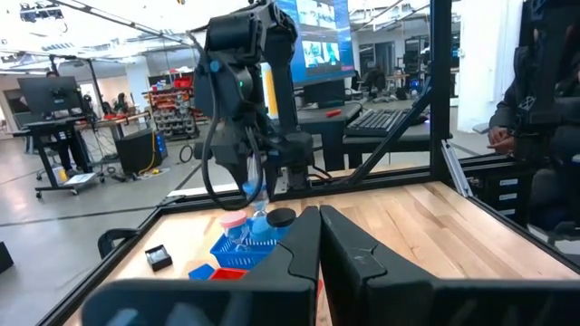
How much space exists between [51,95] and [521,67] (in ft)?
14.196

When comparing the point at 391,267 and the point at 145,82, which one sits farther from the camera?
the point at 145,82

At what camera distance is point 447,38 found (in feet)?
2.133

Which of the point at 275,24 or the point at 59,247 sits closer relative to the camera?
the point at 275,24

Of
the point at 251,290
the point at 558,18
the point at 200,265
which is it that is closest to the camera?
the point at 251,290

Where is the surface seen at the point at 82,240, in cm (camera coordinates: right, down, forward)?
(-180.3, 64.3, 249.5)

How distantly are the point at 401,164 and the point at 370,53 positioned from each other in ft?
14.042

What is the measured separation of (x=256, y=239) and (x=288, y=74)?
384mm

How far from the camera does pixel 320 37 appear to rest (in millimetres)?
1197

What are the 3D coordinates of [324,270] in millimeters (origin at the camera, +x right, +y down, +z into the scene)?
(10, 32, 89)

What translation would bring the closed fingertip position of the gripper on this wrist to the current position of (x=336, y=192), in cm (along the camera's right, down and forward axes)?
(10.2, 4.9, 64.3)

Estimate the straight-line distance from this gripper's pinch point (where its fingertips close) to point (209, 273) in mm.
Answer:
418

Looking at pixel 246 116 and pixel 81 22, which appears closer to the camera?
pixel 246 116

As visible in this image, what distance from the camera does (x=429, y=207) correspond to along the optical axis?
0.617 meters

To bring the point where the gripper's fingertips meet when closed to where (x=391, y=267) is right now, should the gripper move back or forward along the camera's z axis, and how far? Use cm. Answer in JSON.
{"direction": "back", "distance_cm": 4.8}

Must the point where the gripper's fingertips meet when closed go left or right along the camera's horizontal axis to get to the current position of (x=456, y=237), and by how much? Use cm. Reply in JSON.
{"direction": "right", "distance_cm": 27.4}

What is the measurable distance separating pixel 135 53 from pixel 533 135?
5.385 meters

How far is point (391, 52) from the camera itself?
4676mm

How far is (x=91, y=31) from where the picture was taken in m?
4.518

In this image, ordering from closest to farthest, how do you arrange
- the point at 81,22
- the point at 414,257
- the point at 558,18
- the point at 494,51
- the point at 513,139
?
the point at 414,257 < the point at 558,18 < the point at 513,139 < the point at 494,51 < the point at 81,22

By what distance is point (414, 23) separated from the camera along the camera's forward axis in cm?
459.6

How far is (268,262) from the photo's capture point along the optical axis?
0.064m

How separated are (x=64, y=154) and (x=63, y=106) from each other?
74.7 centimetres

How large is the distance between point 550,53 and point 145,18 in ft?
17.218

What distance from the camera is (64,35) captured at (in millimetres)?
4478

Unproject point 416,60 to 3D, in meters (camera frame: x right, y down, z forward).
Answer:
(1.938, -1.653, 4.570)

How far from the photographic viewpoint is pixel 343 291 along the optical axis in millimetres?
74
